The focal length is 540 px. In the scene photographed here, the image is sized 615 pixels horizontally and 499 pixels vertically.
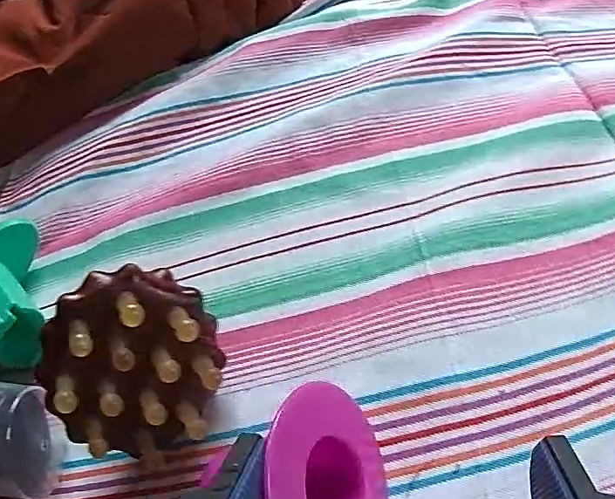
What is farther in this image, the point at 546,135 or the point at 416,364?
the point at 546,135

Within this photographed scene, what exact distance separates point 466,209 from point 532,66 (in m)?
0.105

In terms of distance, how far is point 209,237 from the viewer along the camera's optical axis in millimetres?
229

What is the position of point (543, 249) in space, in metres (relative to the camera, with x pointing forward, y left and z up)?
(0.185, -0.087, 0.001)

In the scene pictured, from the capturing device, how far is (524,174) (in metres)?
0.206

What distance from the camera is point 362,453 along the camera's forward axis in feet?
0.459

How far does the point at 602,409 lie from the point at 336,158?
152mm

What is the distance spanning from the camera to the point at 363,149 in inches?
9.31

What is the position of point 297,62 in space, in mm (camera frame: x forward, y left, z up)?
(289, 8, 105)

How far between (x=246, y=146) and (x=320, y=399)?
0.151 meters

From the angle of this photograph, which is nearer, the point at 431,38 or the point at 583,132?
the point at 583,132

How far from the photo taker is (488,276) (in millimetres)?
184

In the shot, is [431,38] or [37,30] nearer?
[431,38]

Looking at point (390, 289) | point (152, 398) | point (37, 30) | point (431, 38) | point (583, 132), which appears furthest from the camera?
point (37, 30)

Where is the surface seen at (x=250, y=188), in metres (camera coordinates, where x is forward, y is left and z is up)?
(0.239, 0.026, 0.027)

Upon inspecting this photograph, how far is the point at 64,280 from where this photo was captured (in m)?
0.238

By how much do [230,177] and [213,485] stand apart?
0.547 ft

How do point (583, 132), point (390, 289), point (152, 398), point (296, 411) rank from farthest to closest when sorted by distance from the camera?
1. point (583, 132)
2. point (390, 289)
3. point (152, 398)
4. point (296, 411)

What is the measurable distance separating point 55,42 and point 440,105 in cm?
24.6

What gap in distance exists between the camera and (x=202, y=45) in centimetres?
32.5

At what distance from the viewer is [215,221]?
0.234 m

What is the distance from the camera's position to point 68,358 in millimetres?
148
